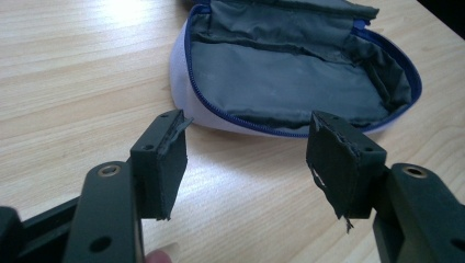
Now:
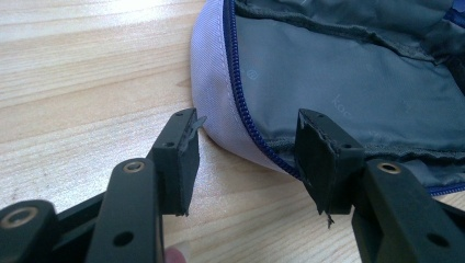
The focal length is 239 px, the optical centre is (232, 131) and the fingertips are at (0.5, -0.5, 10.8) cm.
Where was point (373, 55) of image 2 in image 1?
[303, 62]
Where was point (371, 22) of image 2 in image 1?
[300, 40]
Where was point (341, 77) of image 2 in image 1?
[278, 78]
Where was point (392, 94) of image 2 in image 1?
[317, 88]
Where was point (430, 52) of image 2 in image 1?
[350, 57]
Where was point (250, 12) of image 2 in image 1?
[209, 39]
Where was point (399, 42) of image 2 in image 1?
[325, 52]
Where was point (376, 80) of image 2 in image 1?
[305, 79]
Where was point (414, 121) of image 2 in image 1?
[333, 104]
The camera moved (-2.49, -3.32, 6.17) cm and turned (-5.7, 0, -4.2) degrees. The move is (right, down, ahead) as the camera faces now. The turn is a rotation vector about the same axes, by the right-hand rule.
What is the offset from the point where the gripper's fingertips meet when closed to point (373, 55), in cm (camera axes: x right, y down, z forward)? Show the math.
Match in image 1: (303, 62)
Lens distortion: small
Without the rotation = (303, 62) rotated by (5.7, 0, 4.2) degrees = (311, 41)
Disparity in x = 311 − 373 = -62 px
Pixels from centre = 311 − 232 = 79 px
Depth = (focal length × move right − pixels from centre × move ahead) ÷ disparity = (239 × (-2.49) − 79 × 6.17) ÷ (-62) = (-595.11 − 487.43) ÷ (-62) = -1082.54 ÷ (-62) = 17.5 cm
Right of the camera ≈ 10.5 cm
Down from the camera ≈ -5.6 cm
From the fingertips = (right, down, depth) − fingertips = (10.5, -5.6, 17.5) − (0.5, -0.5, 10.8) = (10.0, -5.1, 6.7) cm
If I closed now, would that point be between the fingertips? no
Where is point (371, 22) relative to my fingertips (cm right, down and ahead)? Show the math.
Match in image 1: (300, 40)
Lens distortion: small
Without the rotation = (300, 40) rotated by (5.7, 0, 4.2) degrees = (311, 17)
Disparity in x = 311 − 371 = -60 px
Pixels from centre = 311 − 232 = 79 px
Depth = (focal length × move right − pixels from centre × move ahead) ÷ disparity = (239 × (-2.49) − 79 × 6.17) ÷ (-60) = (-595.11 − 487.43) ÷ (-60) = -1082.54 ÷ (-60) = 18.0 cm
Right of the camera ≈ 10.6 cm
Down from the camera ≈ -8.3 cm
From the fingertips = (right, down, depth) − fingertips = (10.6, -8.3, 18.0) − (0.5, -0.5, 10.8) = (10.1, -7.8, 7.2) cm
If I closed now, would that point be between the fingertips? no
